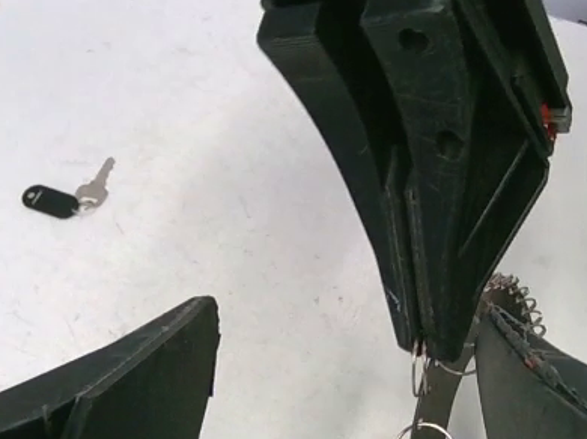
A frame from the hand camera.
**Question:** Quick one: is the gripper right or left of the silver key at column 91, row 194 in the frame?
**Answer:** right

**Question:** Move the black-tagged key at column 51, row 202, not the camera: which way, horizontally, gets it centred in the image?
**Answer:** right

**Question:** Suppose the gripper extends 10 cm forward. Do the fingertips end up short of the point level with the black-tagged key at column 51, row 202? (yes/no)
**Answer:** yes

